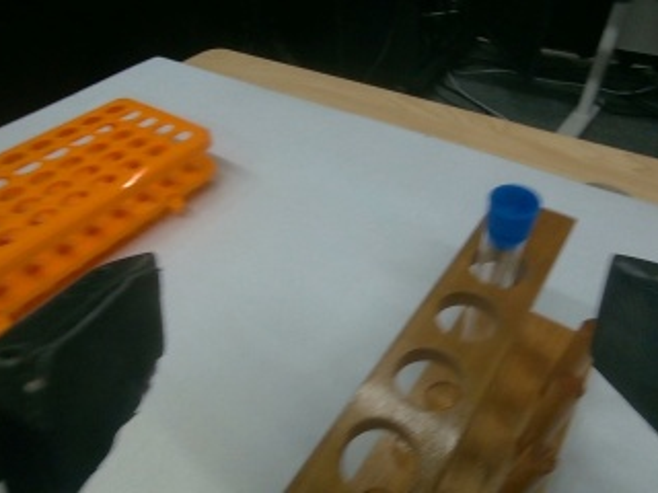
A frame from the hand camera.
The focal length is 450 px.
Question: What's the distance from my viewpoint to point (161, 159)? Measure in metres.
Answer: 0.32

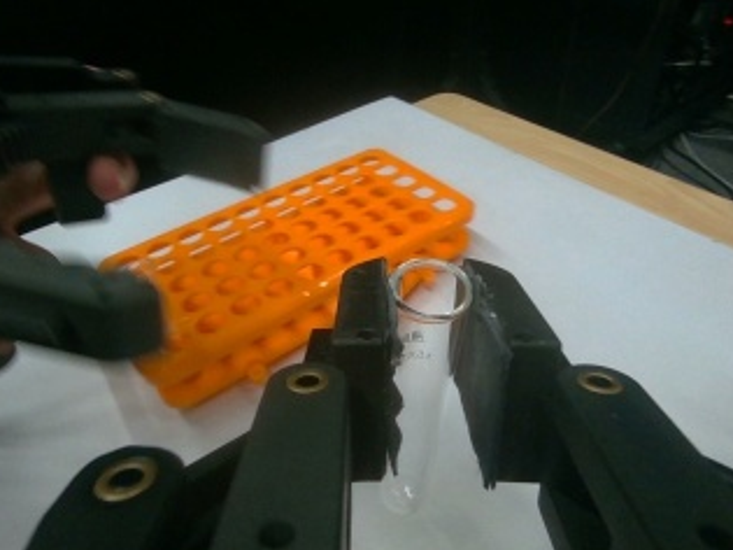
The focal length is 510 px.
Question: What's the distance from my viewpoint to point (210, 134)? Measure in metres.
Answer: 0.18

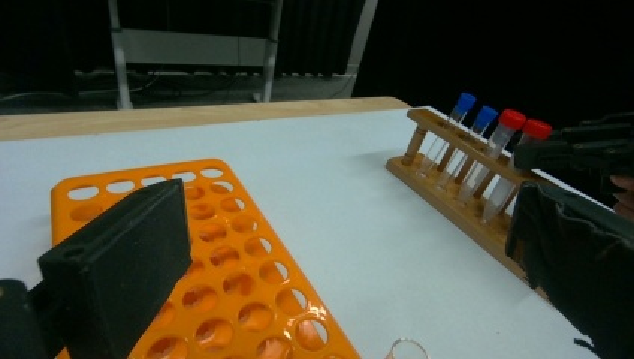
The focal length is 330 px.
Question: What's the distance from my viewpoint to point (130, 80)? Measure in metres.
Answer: 1.86

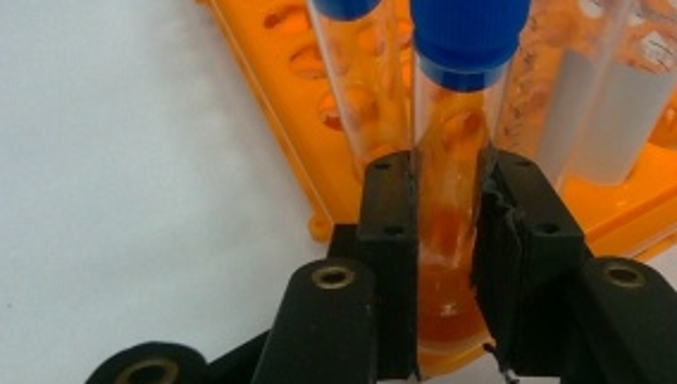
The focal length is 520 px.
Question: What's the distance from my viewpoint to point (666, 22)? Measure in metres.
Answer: 0.08

